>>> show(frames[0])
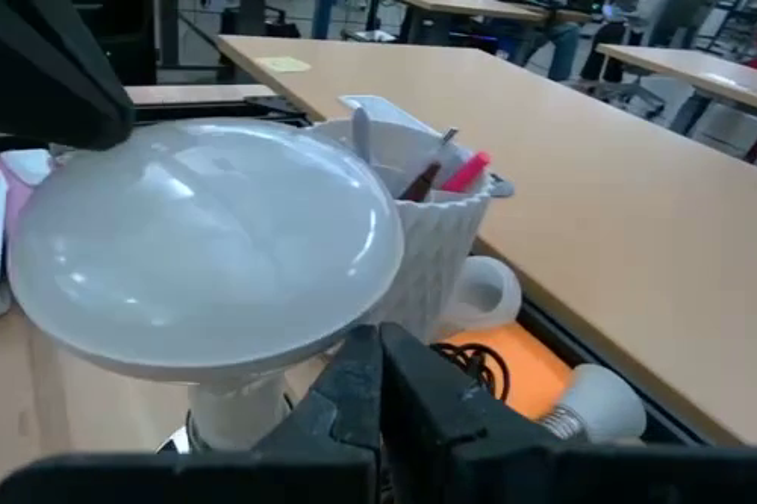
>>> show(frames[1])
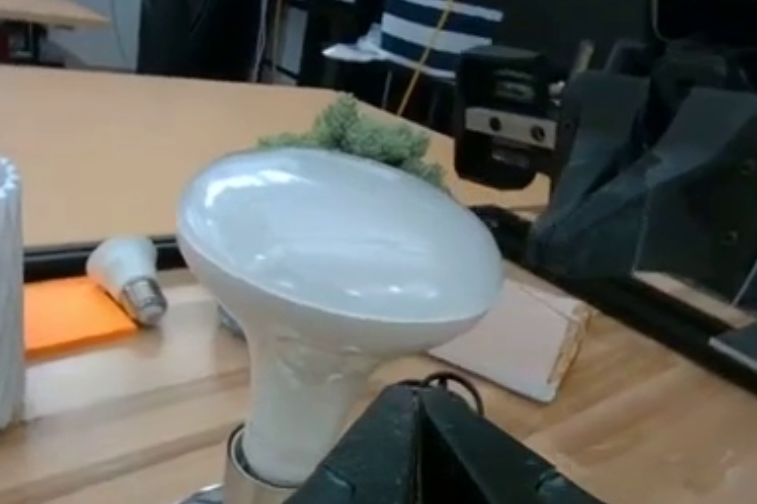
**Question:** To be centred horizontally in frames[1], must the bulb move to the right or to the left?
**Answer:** Right

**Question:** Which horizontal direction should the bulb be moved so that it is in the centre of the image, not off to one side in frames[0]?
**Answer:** Left

